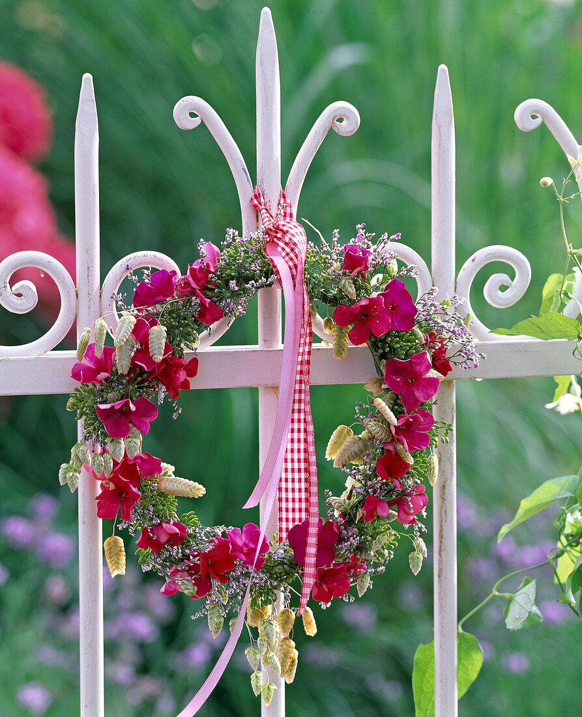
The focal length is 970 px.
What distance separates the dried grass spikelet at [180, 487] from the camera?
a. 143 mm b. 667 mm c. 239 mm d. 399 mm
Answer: b. 667 mm
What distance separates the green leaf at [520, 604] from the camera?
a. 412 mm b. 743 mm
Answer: b. 743 mm
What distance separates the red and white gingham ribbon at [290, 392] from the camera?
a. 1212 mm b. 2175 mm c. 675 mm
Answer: c. 675 mm
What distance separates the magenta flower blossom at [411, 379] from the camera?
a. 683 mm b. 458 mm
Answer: a. 683 mm
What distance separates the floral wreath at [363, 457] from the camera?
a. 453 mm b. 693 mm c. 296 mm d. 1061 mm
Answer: b. 693 mm
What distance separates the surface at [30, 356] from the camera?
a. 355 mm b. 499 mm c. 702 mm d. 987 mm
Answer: c. 702 mm
